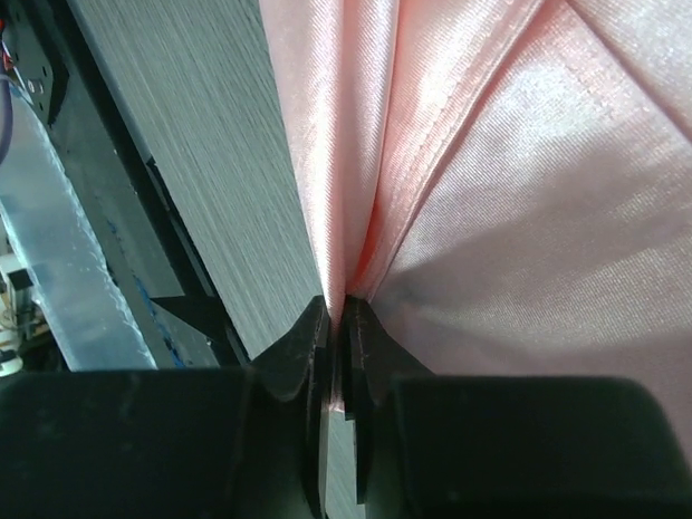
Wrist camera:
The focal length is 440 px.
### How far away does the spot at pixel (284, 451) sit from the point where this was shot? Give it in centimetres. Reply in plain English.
In this image, the depth of the spot at pixel (284, 451) is roughly 5.4 centimetres.

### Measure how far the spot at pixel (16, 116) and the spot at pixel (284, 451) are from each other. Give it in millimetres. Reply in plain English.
Measured point to point, the spot at pixel (16, 116) and the spot at pixel (284, 451) are 464 millimetres apart.

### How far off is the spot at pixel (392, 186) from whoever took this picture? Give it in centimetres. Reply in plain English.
Seen from the camera, the spot at pixel (392, 186) lies at a depth of 12.5 centimetres.

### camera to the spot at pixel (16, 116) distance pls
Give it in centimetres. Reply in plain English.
Seen from the camera, the spot at pixel (16, 116) lies at a depth of 38.7 centimetres.

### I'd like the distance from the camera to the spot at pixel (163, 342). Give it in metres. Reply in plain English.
The spot at pixel (163, 342) sits 0.308 metres from the camera.

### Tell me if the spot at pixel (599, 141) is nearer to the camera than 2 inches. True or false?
False

